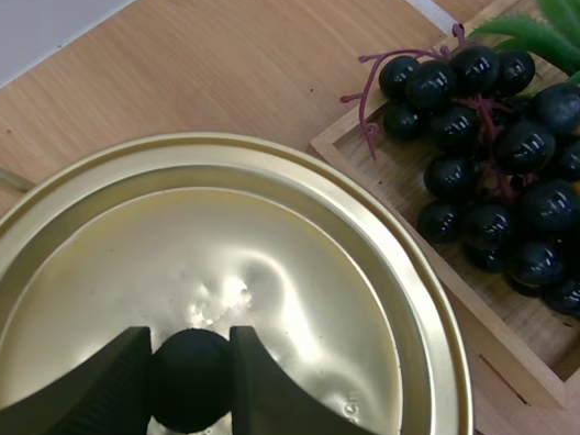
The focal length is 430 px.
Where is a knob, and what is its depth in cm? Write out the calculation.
Pixel: (190, 377)
Edge pixels: (190, 328), (190, 433)
Apparent size = 433 - 328 = 105 px
True size ≈ 2.8 cm
Distance from the camera = focal length * true size / apparent size = 430 * 2.8 / 105 = 11.5 cm
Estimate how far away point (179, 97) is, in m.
0.244
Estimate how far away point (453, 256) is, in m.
0.208
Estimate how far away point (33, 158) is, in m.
0.234
